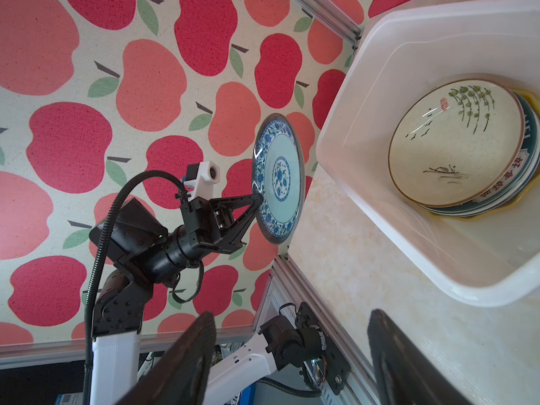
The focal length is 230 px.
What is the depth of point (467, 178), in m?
0.321
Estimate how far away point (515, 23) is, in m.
0.210
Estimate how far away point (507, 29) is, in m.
0.221
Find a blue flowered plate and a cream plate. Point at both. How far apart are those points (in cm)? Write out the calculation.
Blue flowered plate: pixel (277, 167), depth ~ 30.3 cm
Cream plate: pixel (455, 146), depth ~ 34.3 cm
Gap across the image ~ 26.9 cm
Depth gap = 34.3 - 30.3 = 4.0 cm
Straight-line distance = sqrt(gap across the image**2 + depth gap**2) = sqrt(26.9**2 + 4.0**2) = 27.2 cm
